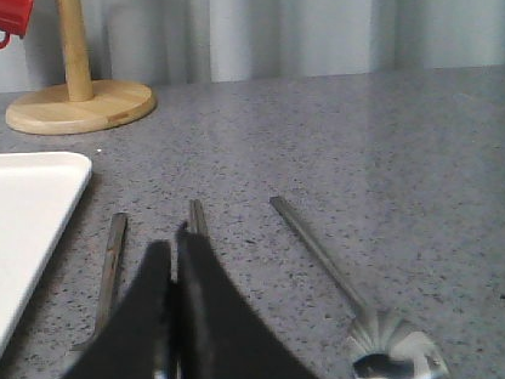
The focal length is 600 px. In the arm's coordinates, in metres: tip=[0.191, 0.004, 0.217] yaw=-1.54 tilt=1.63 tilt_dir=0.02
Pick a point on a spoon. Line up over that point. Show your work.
Spoon: at (390, 368)
Going straight down, the gripper lands: below the picture
Offset right in the picture ~ 0.075 m
Offset up in the picture ~ 0.096 m
Picture right, in the arm's axes = (cos(yaw), sin(yaw)) = (cos(-1.54), sin(-1.54)) = (0.031, -1.000)
Picture up, in the arm's axes = (-sin(yaw), cos(yaw)) = (1.000, 0.031)
Move = offset right * picture right + offset up * picture up = 0.075 * (0.031, -1.000) + 0.096 * (1.000, 0.031) = (0.098, -0.072) m
Goal = tip + move = (0.191, 0.004) + (0.098, -0.072) = (0.289, -0.068) m
Length of the move = sqrt(0.098**2 + (-0.072)**2) = 0.122 m
Lined up before the move (within 0.02 m)? 0.122 >= 0.02, so no
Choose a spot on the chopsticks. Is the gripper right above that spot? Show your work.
Chopsticks: at (112, 254)
Going straight down, the gripper lands: below the picture
Offset right in the picture ~ -0.045 m
Offset up in the picture ~ 0.200 m
Picture right, in the arm's axes = (cos(yaw), sin(yaw)) = (cos(-1.54), sin(-1.54)) = (0.031, -1.000)
Picture up, in the arm's axes = (-sin(yaw), cos(yaw)) = (1.000, 0.031)
Move = offset right * picture right + offset up * picture up = -0.045 * (0.031, -1.000) + 0.200 * (1.000, 0.031) = (0.199, 0.051) m
Goal = tip + move = (0.191, 0.004) + (0.199, 0.051) = (0.390, 0.055) m
Length of the move = sqrt(0.199**2 + 0.051**2) = 0.205 m
Lined up (within 0.02 m)? 0.205 >= 0.02, so no
